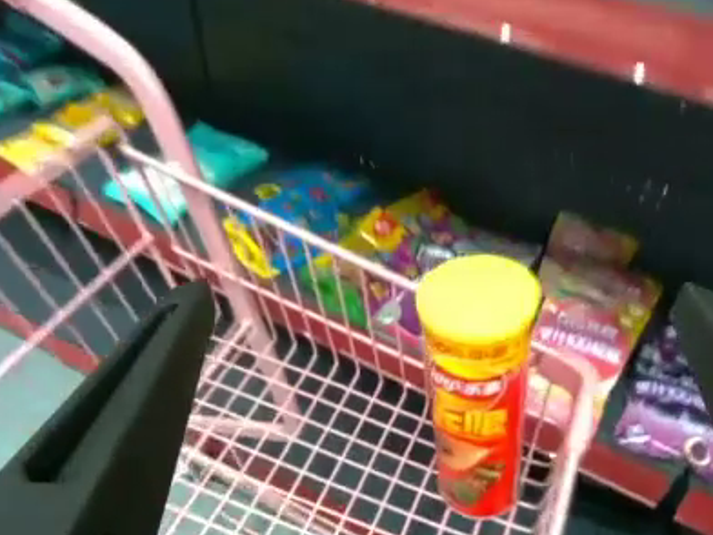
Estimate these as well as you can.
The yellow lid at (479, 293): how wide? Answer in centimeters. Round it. 7
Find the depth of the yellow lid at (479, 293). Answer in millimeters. 345
